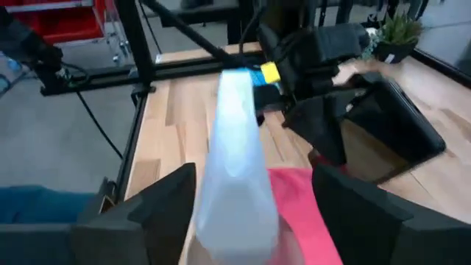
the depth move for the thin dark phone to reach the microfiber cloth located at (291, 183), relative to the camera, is farther
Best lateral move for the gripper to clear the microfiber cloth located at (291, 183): left.
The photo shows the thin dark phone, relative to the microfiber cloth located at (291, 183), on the right.
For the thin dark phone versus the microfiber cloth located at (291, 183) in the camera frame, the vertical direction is up.
